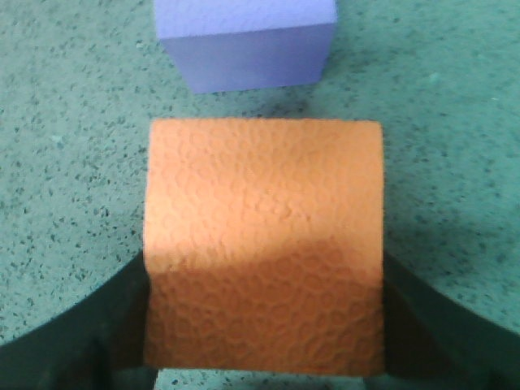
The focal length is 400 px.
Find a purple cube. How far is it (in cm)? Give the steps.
Pixel: (226, 45)
Opposite edges: (163, 46), (329, 46)
Size in pixels = 329 − 163 = 166 px
Actual size ≈ 6.0 cm
Distance = focal length × actual size / size in pixels = 400 × 6.0 / 166 = 14.5 cm
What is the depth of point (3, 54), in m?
0.199
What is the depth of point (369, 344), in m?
0.091
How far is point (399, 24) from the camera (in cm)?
19.3
